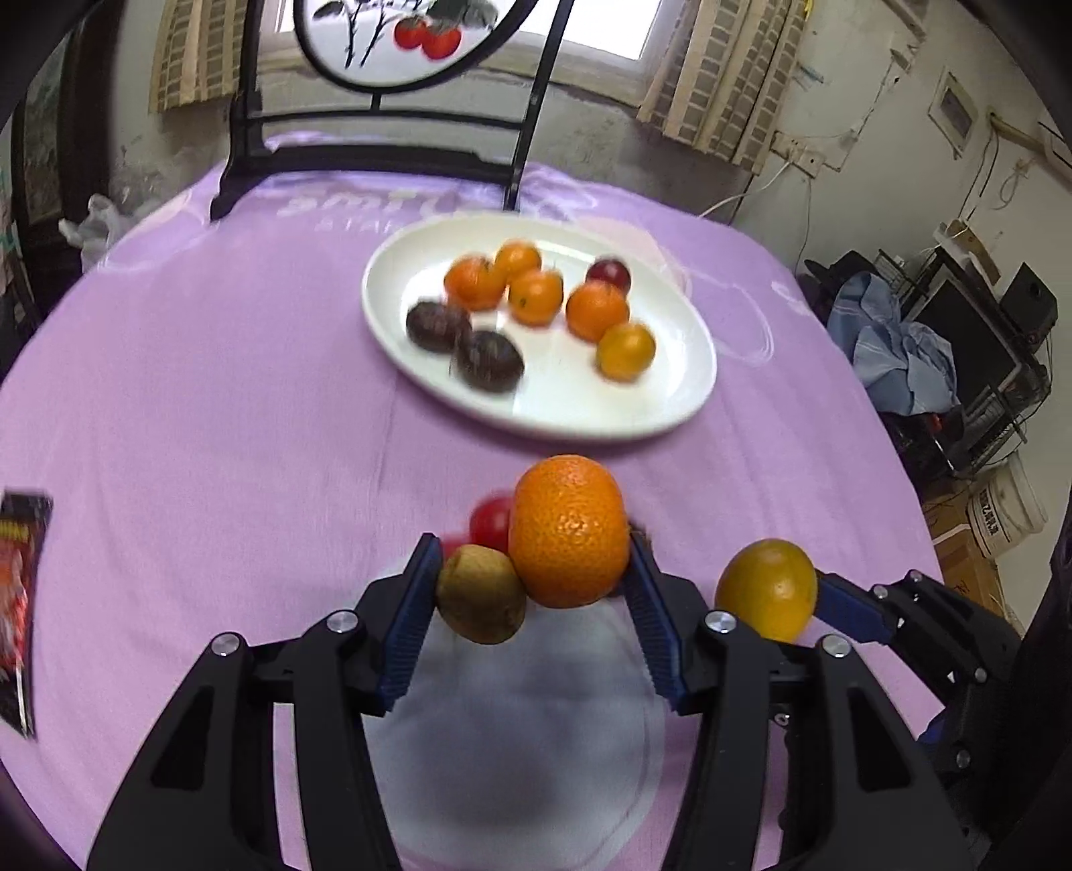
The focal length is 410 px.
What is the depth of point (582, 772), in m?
0.135
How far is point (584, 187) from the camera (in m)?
0.480
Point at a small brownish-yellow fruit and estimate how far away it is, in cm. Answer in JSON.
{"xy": [481, 593], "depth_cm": 10.2}
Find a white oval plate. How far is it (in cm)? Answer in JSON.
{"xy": [550, 403], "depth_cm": 24.5}
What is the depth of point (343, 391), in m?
0.220
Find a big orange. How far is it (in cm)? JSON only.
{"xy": [570, 530], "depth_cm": 10.1}
